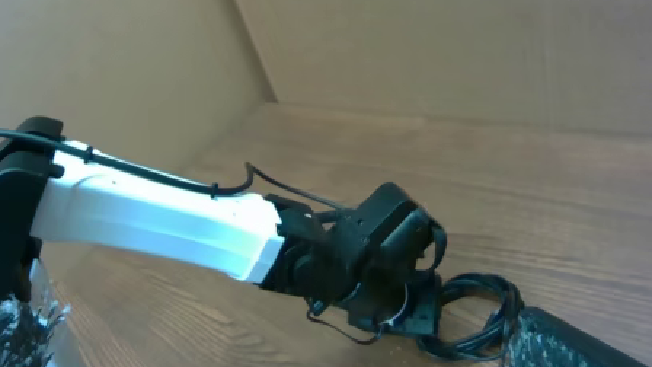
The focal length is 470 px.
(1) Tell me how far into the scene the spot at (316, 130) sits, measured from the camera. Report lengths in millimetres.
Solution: Estimated at 1066 millimetres.
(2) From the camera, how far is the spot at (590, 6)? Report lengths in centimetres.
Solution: About 66 centimetres.
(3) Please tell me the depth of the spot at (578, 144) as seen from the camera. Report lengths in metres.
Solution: It's 0.76 metres away.
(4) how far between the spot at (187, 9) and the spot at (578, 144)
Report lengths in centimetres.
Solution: That's roughly 85 centimetres.
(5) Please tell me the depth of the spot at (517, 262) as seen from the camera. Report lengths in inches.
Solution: Somewhere near 25 inches.
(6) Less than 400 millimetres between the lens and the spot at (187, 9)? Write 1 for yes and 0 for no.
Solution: 0
